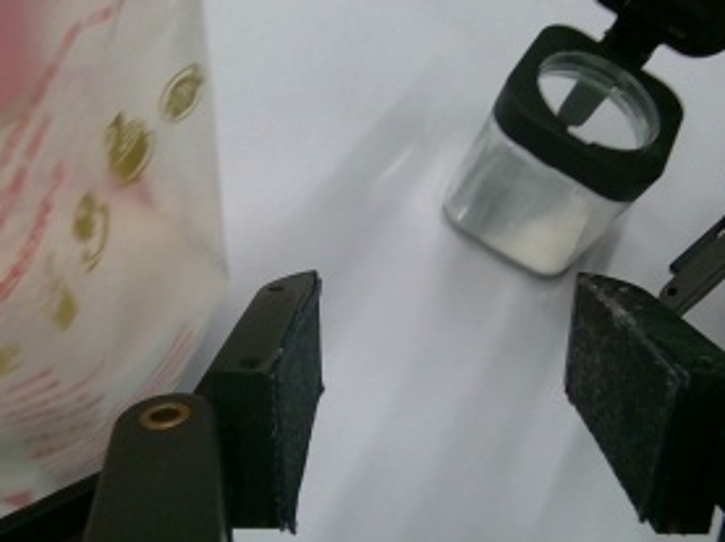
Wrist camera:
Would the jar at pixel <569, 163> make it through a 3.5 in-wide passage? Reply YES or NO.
YES
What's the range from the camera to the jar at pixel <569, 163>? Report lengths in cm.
22.5
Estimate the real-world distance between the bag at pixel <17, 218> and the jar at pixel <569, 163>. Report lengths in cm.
19.2
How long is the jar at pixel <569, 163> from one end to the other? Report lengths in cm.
10.2
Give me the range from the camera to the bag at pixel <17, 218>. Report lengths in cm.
9.5
